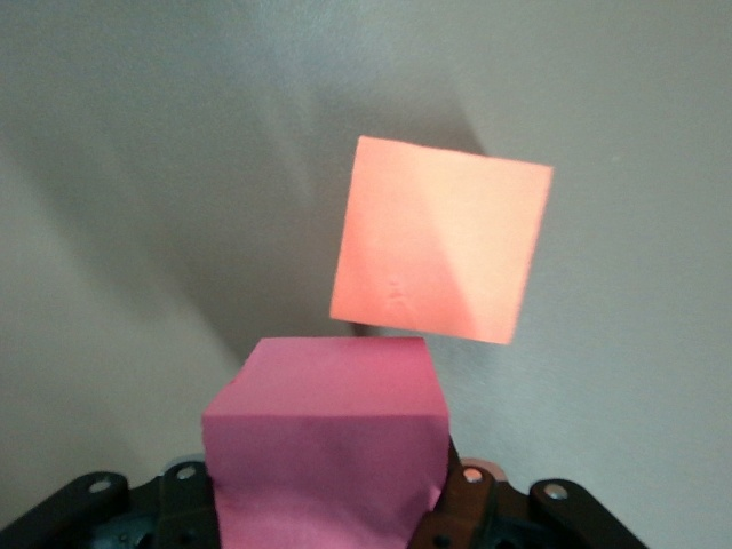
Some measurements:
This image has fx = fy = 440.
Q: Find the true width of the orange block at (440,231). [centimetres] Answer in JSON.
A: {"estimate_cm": 6.1}
